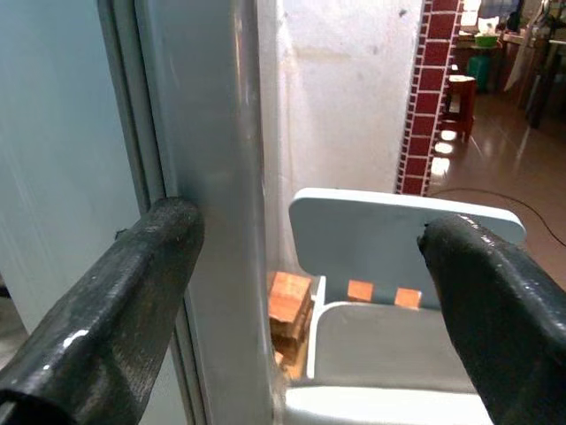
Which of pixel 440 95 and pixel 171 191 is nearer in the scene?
pixel 171 191

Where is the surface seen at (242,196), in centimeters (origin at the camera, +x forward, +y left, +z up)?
(10.5, 1.2, 0.4)

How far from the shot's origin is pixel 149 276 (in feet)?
0.22

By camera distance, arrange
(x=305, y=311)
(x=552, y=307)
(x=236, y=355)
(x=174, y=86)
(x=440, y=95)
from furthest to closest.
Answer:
(x=305, y=311) > (x=440, y=95) > (x=236, y=355) > (x=174, y=86) > (x=552, y=307)

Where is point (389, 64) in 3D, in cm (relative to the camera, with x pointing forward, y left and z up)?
(78.6, -23.9, 32.1)

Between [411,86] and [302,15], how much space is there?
0.29 meters

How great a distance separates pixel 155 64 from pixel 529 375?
0.10 metres

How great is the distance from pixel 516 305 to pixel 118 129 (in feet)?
0.33

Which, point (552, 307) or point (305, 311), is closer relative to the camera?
point (552, 307)

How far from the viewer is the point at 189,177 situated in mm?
99

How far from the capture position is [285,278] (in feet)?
3.45

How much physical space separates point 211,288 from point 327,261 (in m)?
0.55

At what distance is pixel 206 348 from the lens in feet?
0.43

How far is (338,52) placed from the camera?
0.81m

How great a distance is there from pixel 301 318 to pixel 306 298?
5.9cm

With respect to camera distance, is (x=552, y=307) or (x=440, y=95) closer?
(x=552, y=307)

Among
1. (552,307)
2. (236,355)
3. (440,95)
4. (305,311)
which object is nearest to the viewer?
(552,307)

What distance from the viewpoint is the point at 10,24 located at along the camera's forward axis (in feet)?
0.29

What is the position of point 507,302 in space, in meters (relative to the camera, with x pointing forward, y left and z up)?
(0.067, -0.042, -0.018)

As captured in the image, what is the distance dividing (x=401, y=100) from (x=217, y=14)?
0.81 meters

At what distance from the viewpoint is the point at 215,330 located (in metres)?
0.13

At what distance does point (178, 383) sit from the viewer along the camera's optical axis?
139 mm

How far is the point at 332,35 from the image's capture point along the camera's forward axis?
0.80 meters
